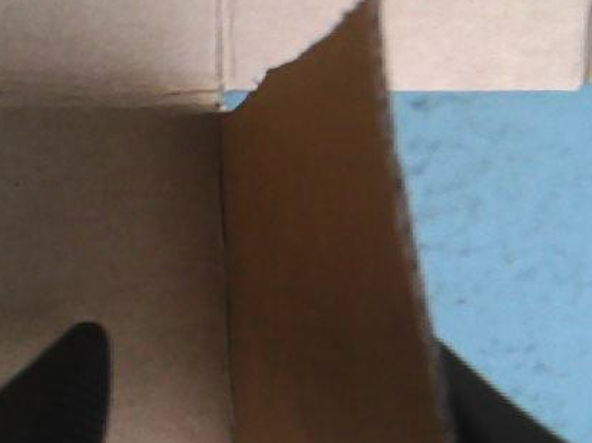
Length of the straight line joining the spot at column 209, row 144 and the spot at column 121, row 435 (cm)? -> About 6.6 cm apart.
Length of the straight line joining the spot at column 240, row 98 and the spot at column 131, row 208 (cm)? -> About 3.4 cm apart.
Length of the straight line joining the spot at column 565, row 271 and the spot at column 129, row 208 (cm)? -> About 13.1 cm apart.
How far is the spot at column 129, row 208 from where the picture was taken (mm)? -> Close to 148 mm.
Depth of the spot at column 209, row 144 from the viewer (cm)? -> 15.3 cm or so.
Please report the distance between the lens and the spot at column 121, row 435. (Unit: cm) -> Approximately 11.0 cm.
